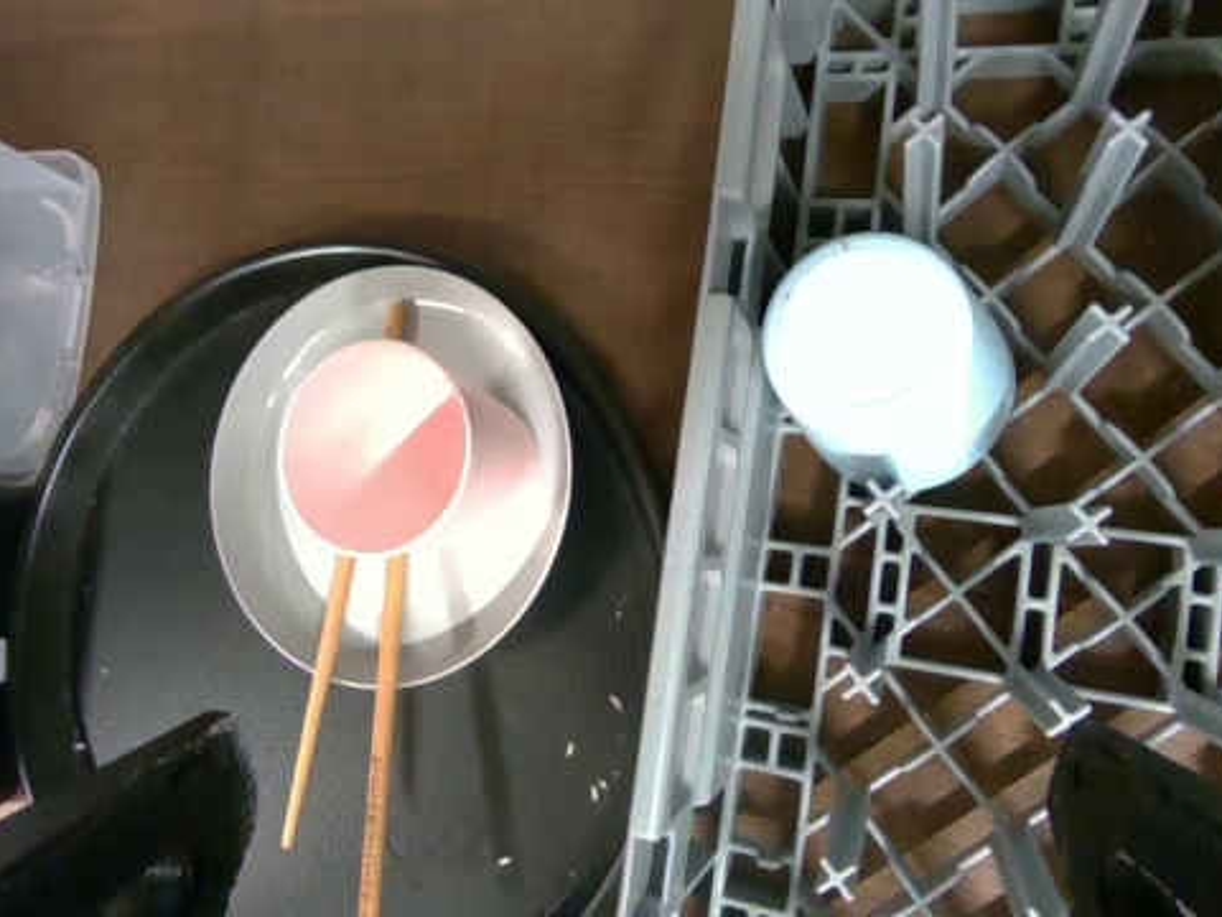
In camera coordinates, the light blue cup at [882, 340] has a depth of 22.1cm.
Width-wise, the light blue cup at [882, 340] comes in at 5.7cm.
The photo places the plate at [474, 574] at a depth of 36.5cm.
